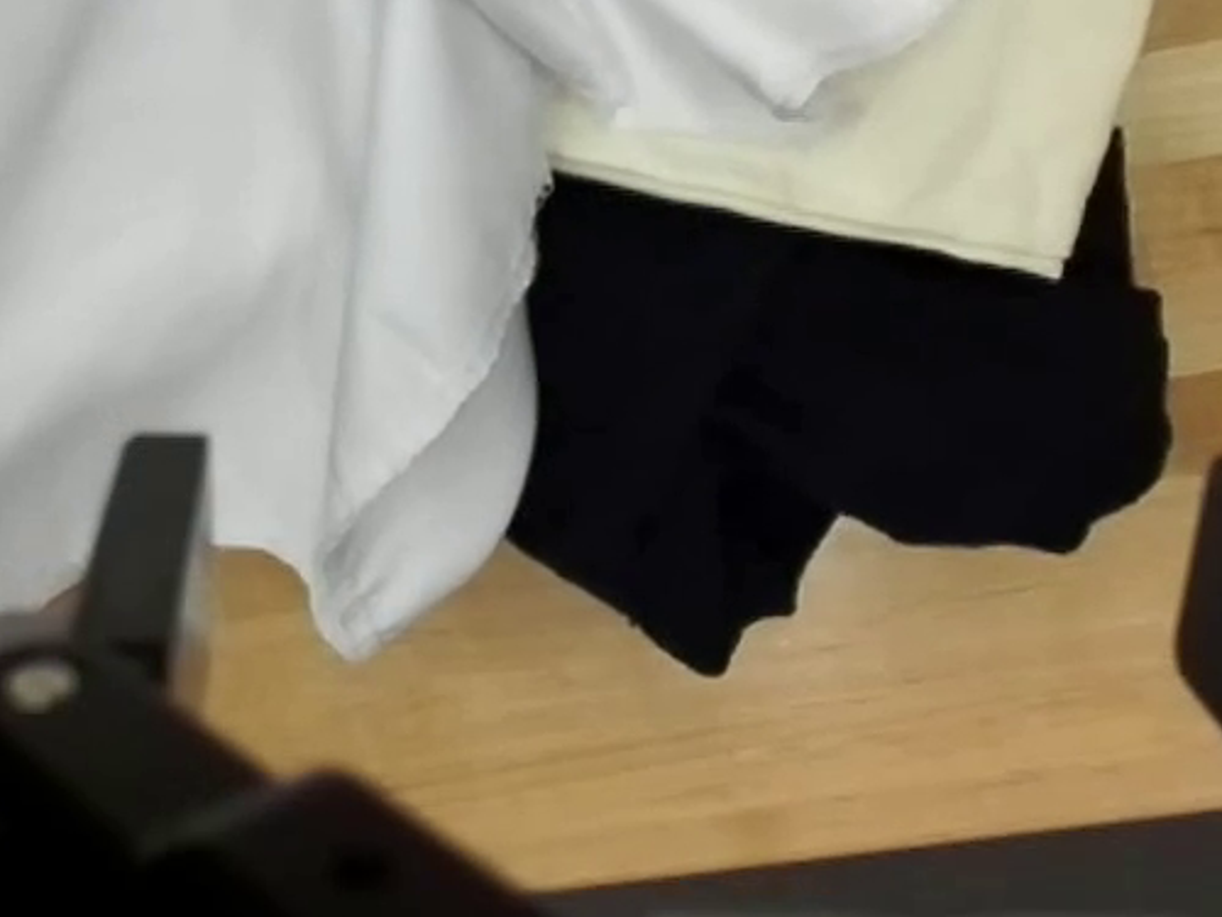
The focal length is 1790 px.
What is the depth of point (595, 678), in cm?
45.7
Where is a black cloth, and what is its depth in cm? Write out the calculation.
Location: (800, 375)
Edge pixels: (539, 432), (1163, 390)
Size in pixels = sqrt((1163 - 539)^2 + (432 - 390)^2) = 625 px
Actual size: about 13.3 cm
Depth = focal length * actual size / size in pixels = 1790 * 13.3 / 625 = 38.1 cm
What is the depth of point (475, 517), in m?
0.359
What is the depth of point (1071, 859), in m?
0.476
